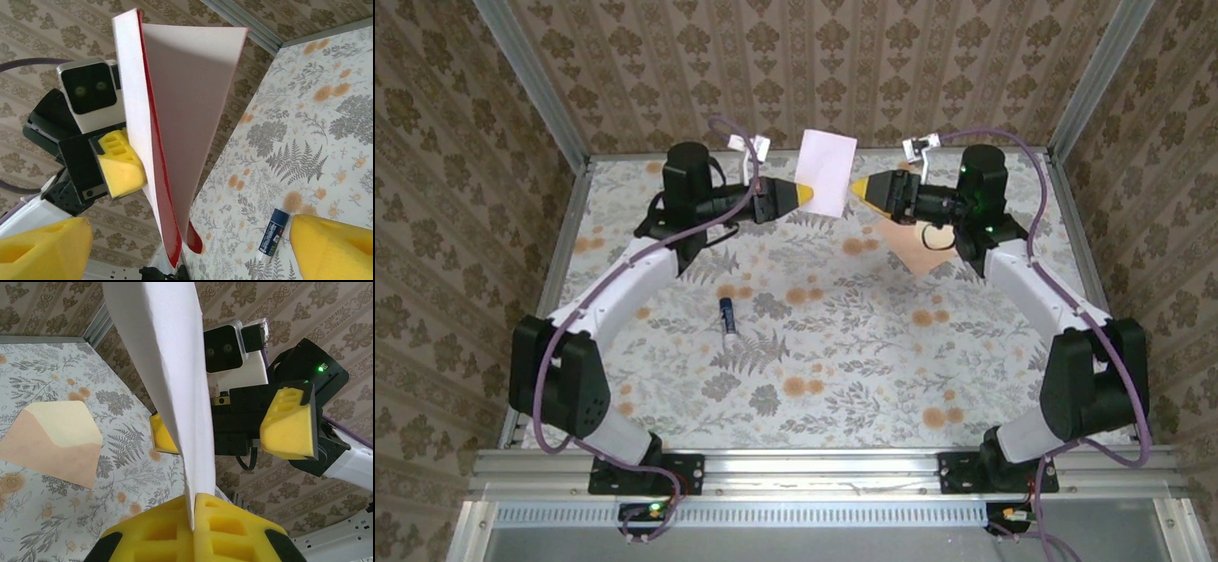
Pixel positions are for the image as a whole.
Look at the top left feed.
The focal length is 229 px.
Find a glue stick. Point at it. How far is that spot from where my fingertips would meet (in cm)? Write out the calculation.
Where the fingertips would meet: at (191, 226), depth ≈ 9.3 cm
Glue stick: at (273, 232), depth ≈ 40.9 cm
Forward = object depth - fingertip depth = 40.9 - 9.3 = 31.6 cm
Right of the fingertips ≈ 15.3 cm
Down from the fingertips ≈ 13.3 cm
Total distance = √(forward² + right² + down²) = √(31.6² + 15.3² + 13.3²) = 37.5 cm
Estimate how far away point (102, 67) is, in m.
0.20
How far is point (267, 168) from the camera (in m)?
0.53
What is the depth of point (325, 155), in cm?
41.2
